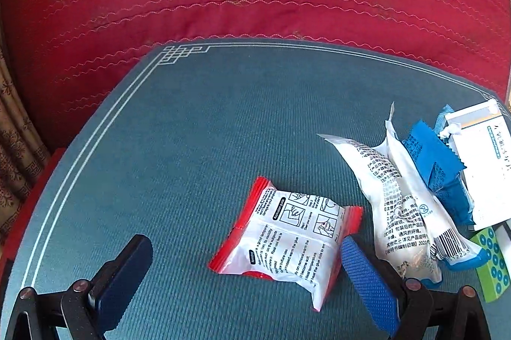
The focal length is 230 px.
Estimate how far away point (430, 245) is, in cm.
8.5
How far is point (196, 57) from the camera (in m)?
0.307
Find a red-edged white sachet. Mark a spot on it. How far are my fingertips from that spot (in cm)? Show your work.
Where the fingertips would meet: at (247, 230), depth ≈ 13.1 cm
Red-edged white sachet: at (283, 239), depth ≈ 11.0 cm
Forward = object depth - fingertip depth = 11.0 - 13.1 = -2.1 cm
Right of the fingertips ≈ 1.8 cm
Down from the fingertips ≈ -0.1 cm
Distance = √(forward² + right² + down²) = √((-2.1)² + 1.8² + (-0.1)²) = 2.8 cm
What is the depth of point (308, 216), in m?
0.117
